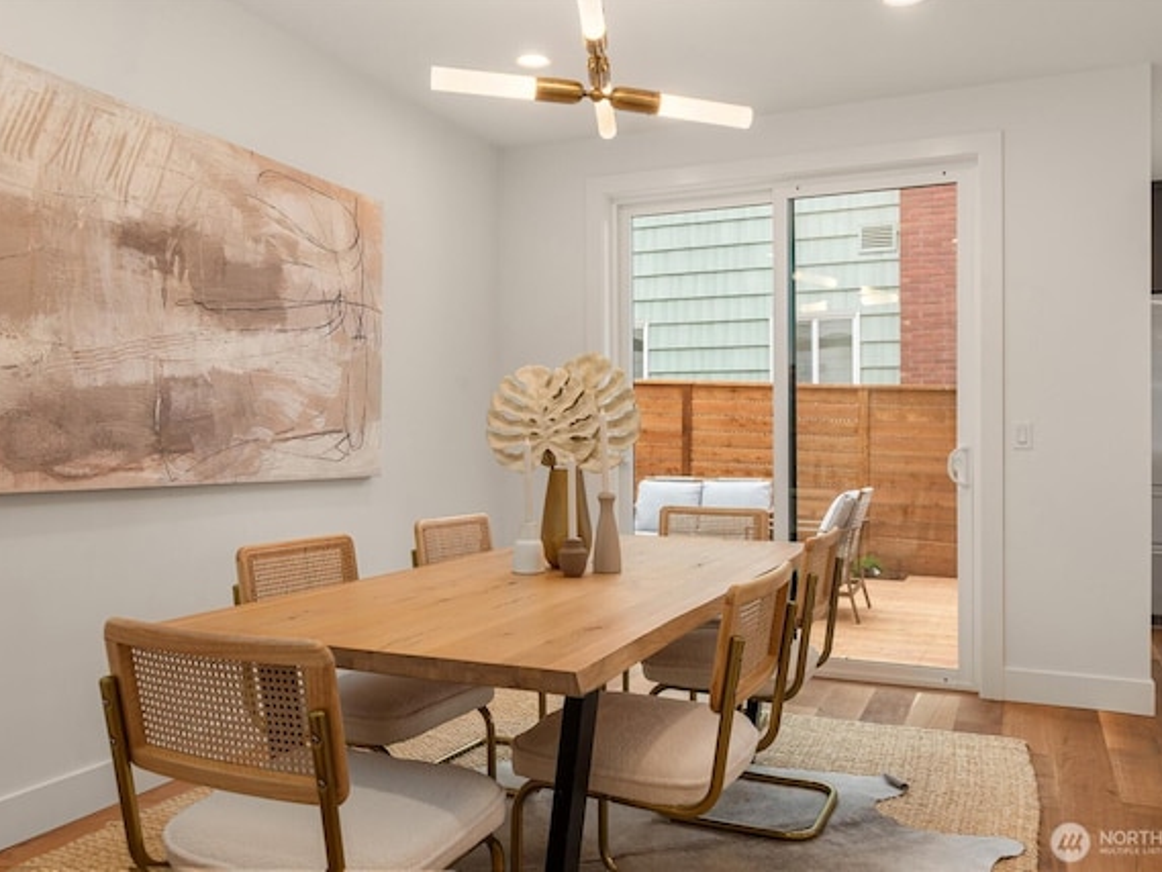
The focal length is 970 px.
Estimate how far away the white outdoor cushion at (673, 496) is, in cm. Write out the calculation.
Opposite edges: (634, 505), (699, 505)
Real span ≈ 33.2 cm
Span in the image = 699 − 634 = 65 px
Depth = focal length × real span / span in the image = 970 × 33.2 / 65 = 495.4 cm
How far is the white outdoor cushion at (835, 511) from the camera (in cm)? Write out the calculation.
Opposite edges: (852, 489), (827, 533)
Real span ≈ 22.0 cm
Span in the image = √((852 − 827)² + (533 − 489)²) = 51 px
Depth = focal length × real span / span in the image = 970 × 22.0 / 51 = 418.4 cm
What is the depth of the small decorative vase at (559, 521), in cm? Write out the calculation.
Opposite edges: (557, 466), (557, 569)
Real span ≈ 26.5 cm
Span in the image = 569 − 466 = 103 px
Depth = focal length × real span / span in the image = 970 × 26.5 / 103 = 249.6 cm
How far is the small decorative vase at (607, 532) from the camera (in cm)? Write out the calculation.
Opposite edges: (607, 490), (607, 574)
Real span ≈ 21.5 cm
Span in the image = 574 − 490 = 84 px
Depth = focal length × real span / span in the image = 970 × 21.5 / 84 = 248.3 cm
